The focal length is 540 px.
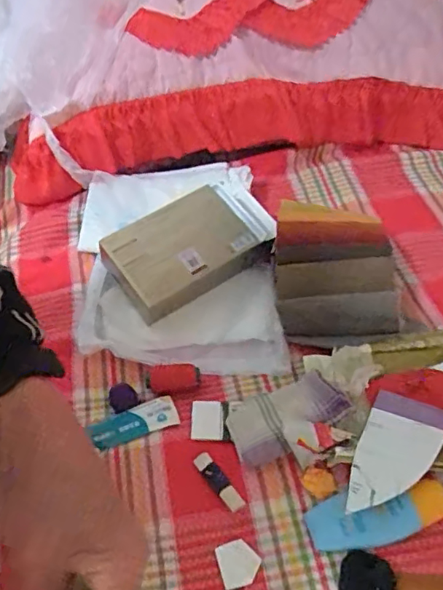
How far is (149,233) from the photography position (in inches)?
23.36

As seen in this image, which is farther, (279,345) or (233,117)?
(233,117)

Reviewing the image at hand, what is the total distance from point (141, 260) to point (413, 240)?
13.14 inches

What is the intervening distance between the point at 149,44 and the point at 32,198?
0.820 ft

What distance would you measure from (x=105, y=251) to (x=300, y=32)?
40.6cm

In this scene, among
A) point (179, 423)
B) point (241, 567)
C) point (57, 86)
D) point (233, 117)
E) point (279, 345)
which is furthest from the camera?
point (233, 117)

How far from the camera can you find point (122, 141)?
0.692 metres

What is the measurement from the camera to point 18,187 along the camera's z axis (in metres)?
0.717

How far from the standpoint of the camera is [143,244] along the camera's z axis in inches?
22.96

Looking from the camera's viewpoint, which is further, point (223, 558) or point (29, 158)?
point (29, 158)

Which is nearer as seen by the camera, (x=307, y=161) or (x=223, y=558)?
(x=223, y=558)

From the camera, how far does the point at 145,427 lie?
50.5 centimetres

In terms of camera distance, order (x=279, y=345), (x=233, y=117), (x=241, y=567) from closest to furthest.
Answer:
1. (x=241, y=567)
2. (x=279, y=345)
3. (x=233, y=117)

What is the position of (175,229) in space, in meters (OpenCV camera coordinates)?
(-0.053, -0.074, 0.607)

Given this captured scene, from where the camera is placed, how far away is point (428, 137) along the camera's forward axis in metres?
0.800

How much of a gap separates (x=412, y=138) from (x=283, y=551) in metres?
0.600

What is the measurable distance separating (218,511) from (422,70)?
2.255ft

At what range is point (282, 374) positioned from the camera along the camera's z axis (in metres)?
0.550

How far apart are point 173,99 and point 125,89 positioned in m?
0.062

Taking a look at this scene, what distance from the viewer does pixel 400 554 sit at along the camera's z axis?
0.432 metres

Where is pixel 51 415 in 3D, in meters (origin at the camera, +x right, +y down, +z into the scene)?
(-0.090, 0.064, 0.277)

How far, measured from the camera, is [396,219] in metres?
0.716

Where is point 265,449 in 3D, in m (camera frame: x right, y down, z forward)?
(0.038, 0.138, 0.489)
